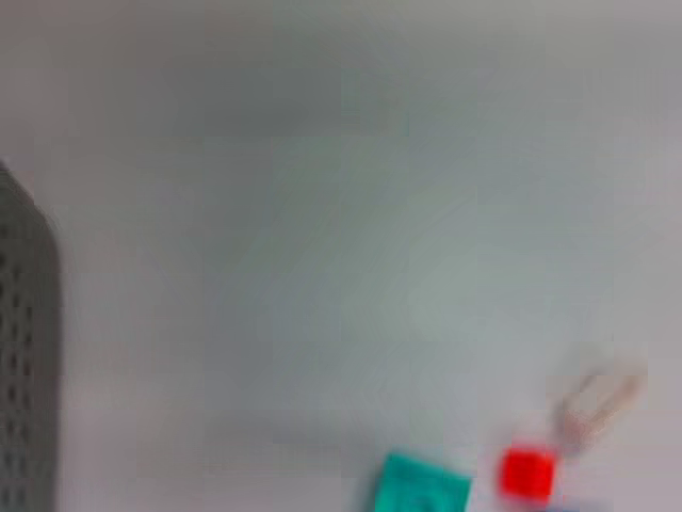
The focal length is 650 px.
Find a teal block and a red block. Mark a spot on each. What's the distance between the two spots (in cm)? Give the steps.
Teal block: at (412, 485), depth ≈ 23.0 cm
Red block: at (526, 472), depth ≈ 23.5 cm
Gap in the image plane ≈ 4.2 cm
Depth gap = 23.5 - 23.0 = 0.5 cm
Distance = √(gap in the image plane² + depth gap²) = √(4.2² + 0.5²) = 4.2 cm
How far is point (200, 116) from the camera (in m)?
0.282
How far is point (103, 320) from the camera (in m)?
0.254
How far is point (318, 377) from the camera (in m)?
0.248
